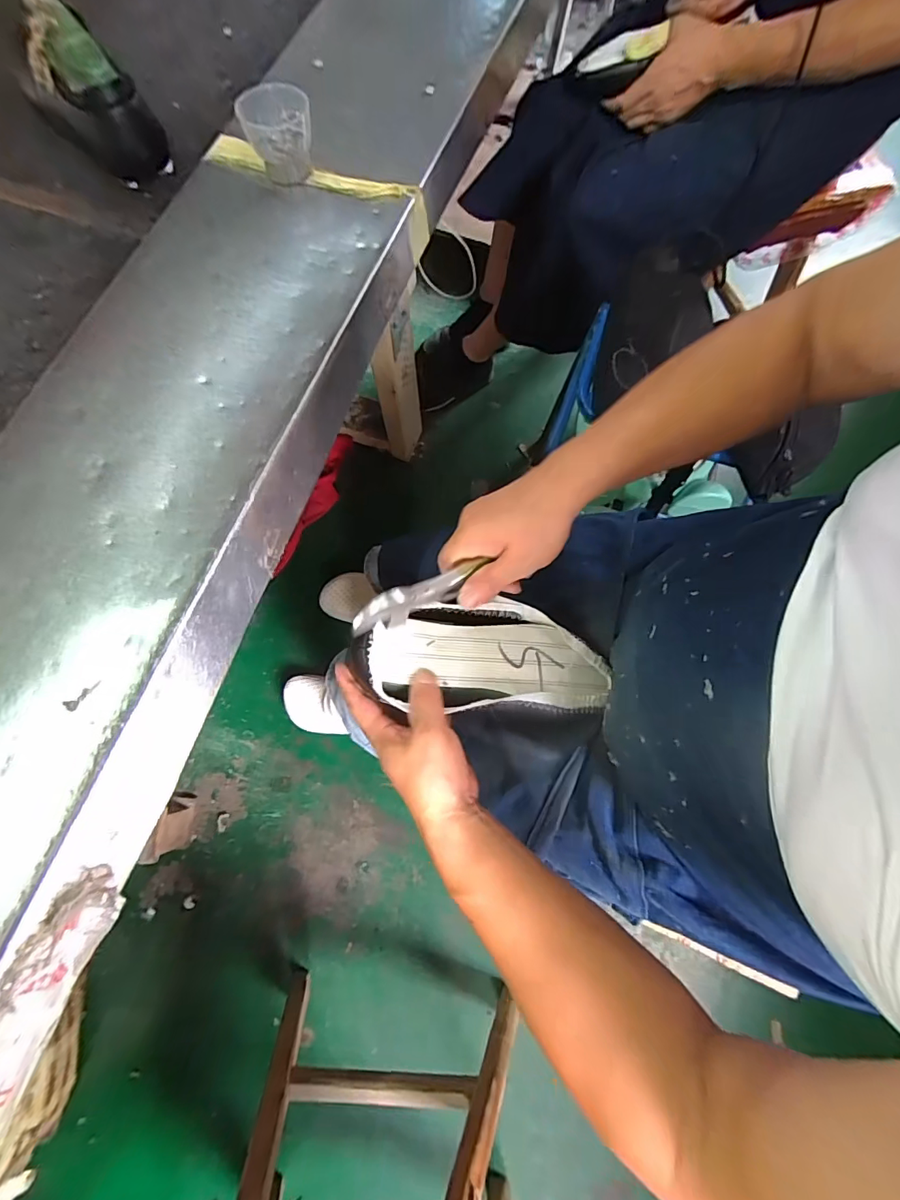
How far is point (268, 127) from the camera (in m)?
0.41
